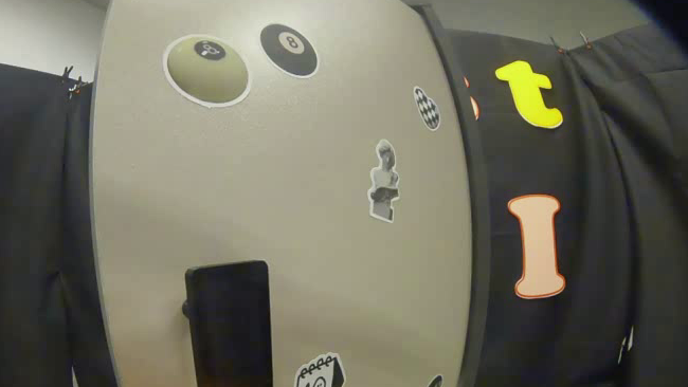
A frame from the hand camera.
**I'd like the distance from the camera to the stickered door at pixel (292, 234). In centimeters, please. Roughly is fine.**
It's 17 centimeters away.

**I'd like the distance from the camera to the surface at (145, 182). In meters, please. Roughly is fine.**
Its depth is about 0.12 meters.

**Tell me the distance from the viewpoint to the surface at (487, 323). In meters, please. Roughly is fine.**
Roughly 0.71 meters from the viewpoint.

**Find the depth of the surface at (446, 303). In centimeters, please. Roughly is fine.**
Approximately 30 centimeters.

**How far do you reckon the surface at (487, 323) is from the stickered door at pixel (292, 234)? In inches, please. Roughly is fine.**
29 inches or so.

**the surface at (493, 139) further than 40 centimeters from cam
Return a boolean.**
True

